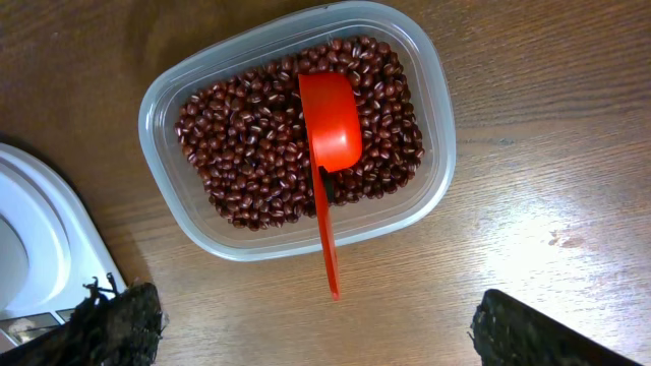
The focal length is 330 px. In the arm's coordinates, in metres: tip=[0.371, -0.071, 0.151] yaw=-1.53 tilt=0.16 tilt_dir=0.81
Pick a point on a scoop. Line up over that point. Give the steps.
Scoop: pixel (327, 90)
Where the gripper would land: (344, 183)
Error right in the image ≈ -0.010 m
Error up in the image ≈ 0.055 m
Image right, in the arm's axes = (cos(yaw), sin(yaw)) = (cos(-1.53), sin(-1.53)) = (0.041, -0.999)
Image up, in the arm's axes = (-sin(yaw), cos(yaw)) = (0.999, 0.041)
Move = error right × image right + error up × image up = -0.010 × (0.041, -0.999) + 0.055 × (0.999, 0.041) = (0.055, 0.012) m
New position = tip + move = (0.371, -0.071) + (0.055, 0.012) = (0.426, -0.059) m
Length of the move = √(0.055² + 0.012²) = 0.056 m
Lined up already (within 0.02 m)? 0.056 ≥ 0.02, so no
